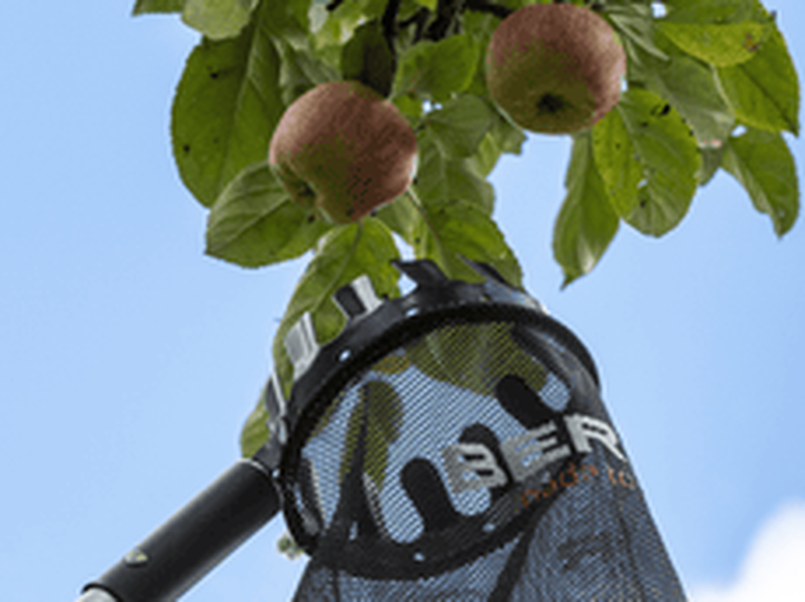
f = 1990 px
how far the black mesh net at (463, 551) from the black pole section at (190, 544)
(1) 12 inches
(2) 6 inches
(3) 25 inches
(4) 3 inches
Answer: 2
distance from the spot at (309, 337) to the unripe apple at (344, 152)?
(1) 4 inches
(2) 6 inches
Answer: 1
camera to the spot at (309, 337) distance pls
(1) 65 inches
(2) 21 inches
(3) 36 inches
(4) 12 inches
Answer: 3
Which is farther out, the black pole section at (190, 544) or the unripe apple at (344, 152)?
(1) the black pole section
(2) the unripe apple
Answer: 1
the depth at the black mesh net at (463, 551)?
(1) 59 inches
(2) 37 inches
Answer: 2
please estimate depth for the spot at (313, 411)
(1) 23 inches
(2) 36 inches
Answer: 2
What is the true 3D distance from the spot at (313, 411) to the spot at (449, 477)?
(1) 3 inches
(2) 5 inches
Answer: 1
depth from camera for the spot at (467, 449)
(1) 61 inches
(2) 37 inches
(3) 23 inches
Answer: 2
